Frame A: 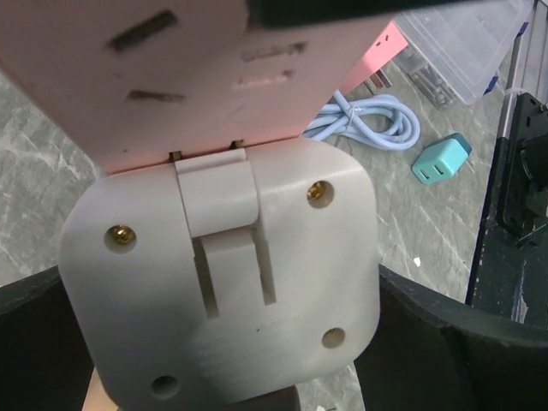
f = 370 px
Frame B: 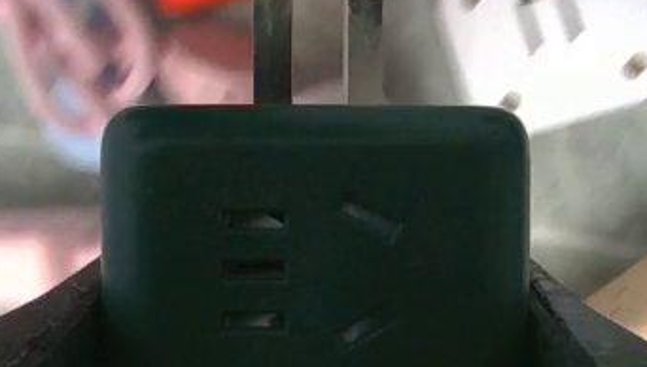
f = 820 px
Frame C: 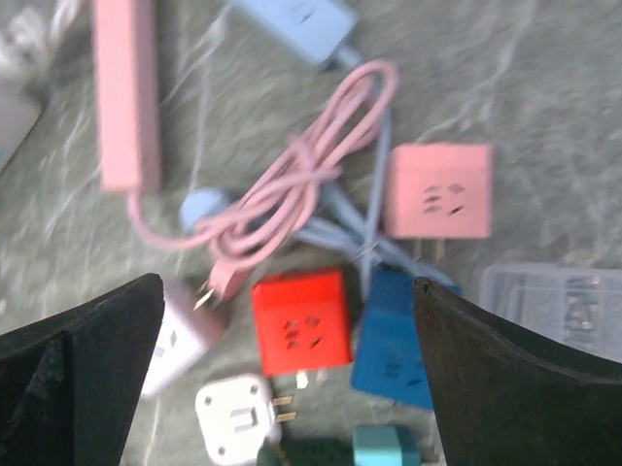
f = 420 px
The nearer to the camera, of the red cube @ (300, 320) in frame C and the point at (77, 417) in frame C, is the point at (77, 417) in frame C.
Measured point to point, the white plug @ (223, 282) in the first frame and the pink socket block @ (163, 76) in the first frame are 4.7 cm apart.
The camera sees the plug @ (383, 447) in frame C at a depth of 29.4 cm.
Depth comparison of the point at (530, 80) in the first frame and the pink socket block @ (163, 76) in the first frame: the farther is the point at (530, 80) in the first frame.
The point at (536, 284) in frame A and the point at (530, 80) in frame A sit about 28.4 cm from each other.
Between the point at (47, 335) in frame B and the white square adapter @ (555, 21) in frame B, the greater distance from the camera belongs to the white square adapter @ (555, 21) in frame B.
